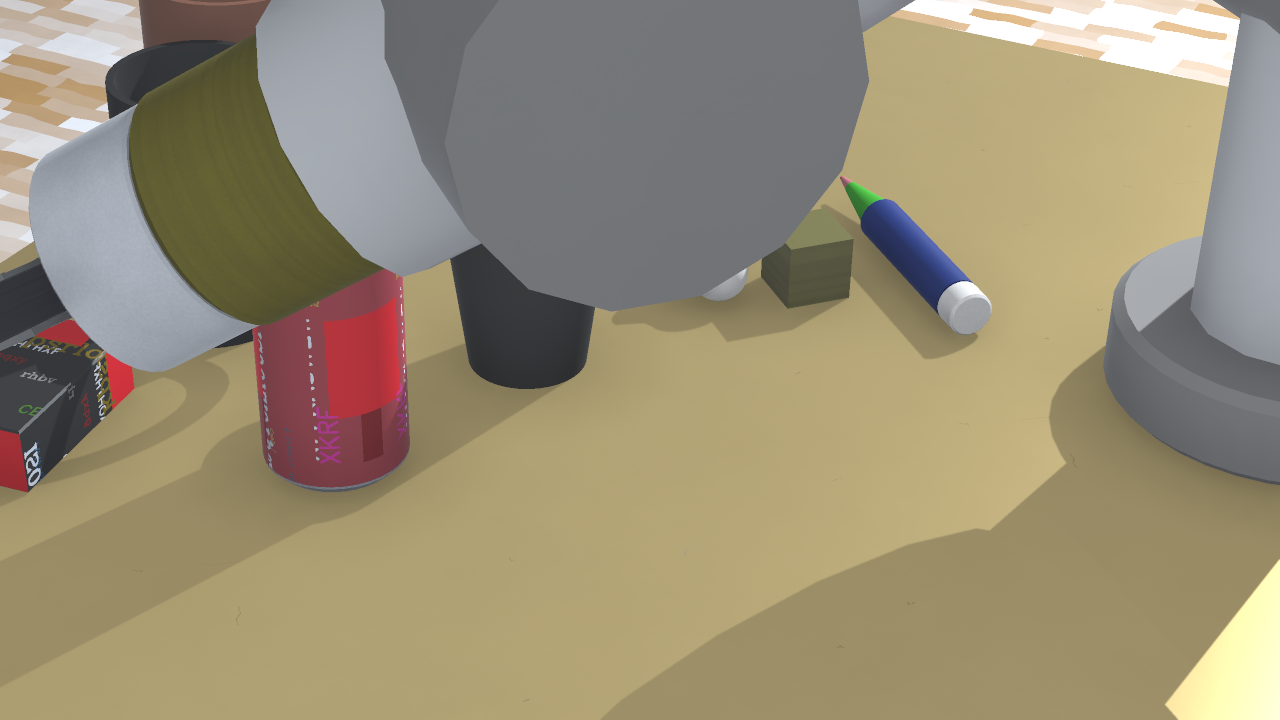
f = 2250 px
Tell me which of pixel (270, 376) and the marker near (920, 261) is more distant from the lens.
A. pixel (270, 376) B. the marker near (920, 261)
B
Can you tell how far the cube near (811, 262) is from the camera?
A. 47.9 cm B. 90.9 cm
B
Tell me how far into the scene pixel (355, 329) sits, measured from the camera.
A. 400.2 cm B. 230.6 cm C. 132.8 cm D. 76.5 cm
D
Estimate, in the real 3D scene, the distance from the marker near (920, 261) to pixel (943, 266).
1.2 cm
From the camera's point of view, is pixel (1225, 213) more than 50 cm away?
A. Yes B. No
A
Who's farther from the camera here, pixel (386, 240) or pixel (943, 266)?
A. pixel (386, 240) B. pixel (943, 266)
B
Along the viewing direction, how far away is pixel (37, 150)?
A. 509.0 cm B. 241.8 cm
B
